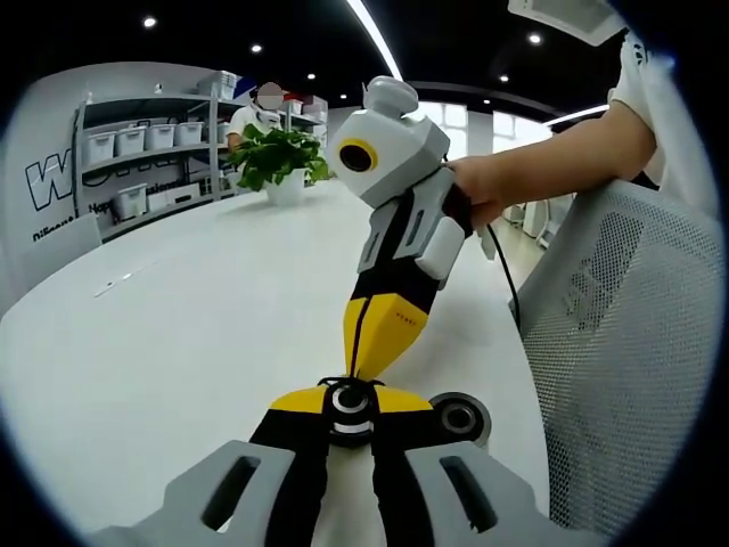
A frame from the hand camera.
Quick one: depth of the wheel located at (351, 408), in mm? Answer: 114 mm
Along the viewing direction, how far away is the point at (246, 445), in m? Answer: 0.054 m
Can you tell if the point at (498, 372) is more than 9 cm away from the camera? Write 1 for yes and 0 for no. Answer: 1
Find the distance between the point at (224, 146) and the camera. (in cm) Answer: 198.9 cm
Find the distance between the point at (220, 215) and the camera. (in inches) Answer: 27.3 in
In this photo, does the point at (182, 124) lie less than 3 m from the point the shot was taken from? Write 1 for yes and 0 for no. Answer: 1
